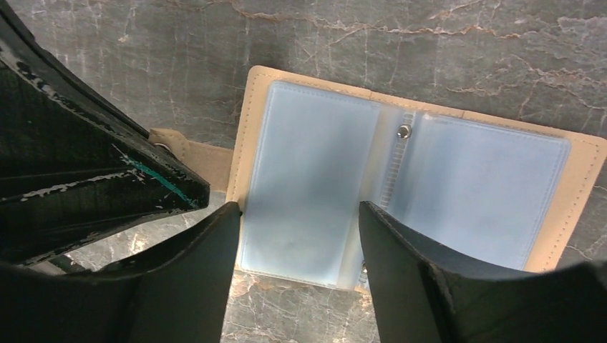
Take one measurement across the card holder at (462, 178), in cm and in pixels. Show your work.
True size ≈ 13.5 cm
Edge pixels: (251, 173), (537, 231)
Apparent size = √((537 − 251)² + (231 − 173)²) = 292 px
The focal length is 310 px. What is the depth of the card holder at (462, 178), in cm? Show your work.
Distance from the camera = focal length × true size / apparent size = 310 × 13.5 / 292 = 14.3 cm
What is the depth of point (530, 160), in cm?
13.7
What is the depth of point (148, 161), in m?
0.12
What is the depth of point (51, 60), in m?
0.10
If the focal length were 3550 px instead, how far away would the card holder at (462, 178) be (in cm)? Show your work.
Distance from the camera = focal length × true size / apparent size = 3550 × 13.5 / 292 = 164.1 cm
